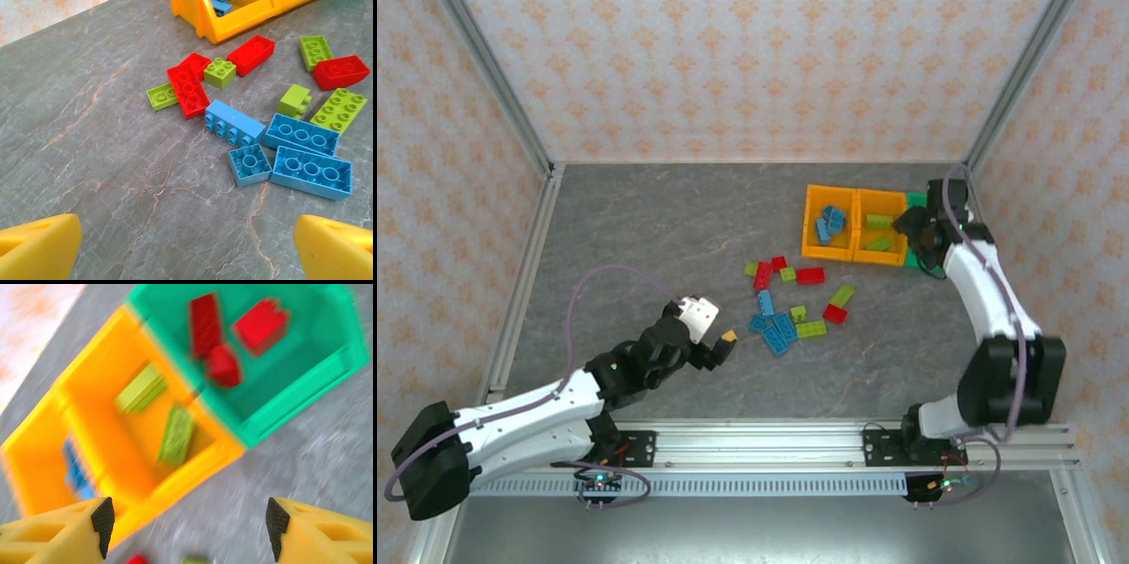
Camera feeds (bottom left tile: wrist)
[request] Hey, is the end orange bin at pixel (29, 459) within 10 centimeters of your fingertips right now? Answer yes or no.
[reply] No.
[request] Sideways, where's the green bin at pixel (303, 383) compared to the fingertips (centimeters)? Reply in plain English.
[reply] The left/right gap between the gripper fingers and the green bin at pixel (303, 383) measures 9.2 centimeters right.
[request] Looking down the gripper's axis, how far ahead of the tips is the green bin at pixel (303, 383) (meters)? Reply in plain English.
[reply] In the pointing direction, the distance still to close between the jaws and the green bin at pixel (303, 383) is 0.110 meters.
